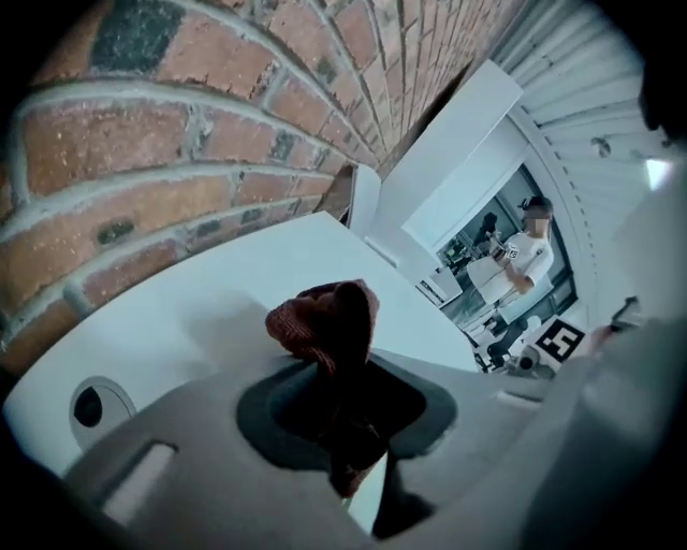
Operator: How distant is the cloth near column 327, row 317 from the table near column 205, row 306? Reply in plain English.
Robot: Straight line: 11.1 cm.
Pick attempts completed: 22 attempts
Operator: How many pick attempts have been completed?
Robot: A total of 22 attempts have been completed.
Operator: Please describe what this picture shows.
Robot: A gripper holds a dark reddish, fabric-like item over a white surface beside a brick wall, while a person in a cap and a light shirt stands in the background.
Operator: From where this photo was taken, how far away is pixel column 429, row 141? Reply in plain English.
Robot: It's roughly 62.4 cm from the lens.
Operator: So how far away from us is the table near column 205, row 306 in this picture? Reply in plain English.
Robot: Maybe 11.3 cm.
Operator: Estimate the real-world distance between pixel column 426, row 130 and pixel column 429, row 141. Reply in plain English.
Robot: About 5.9 cm.
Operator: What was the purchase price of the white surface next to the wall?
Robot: The price cannot be determined from the photo.
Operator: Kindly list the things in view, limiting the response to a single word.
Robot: Various
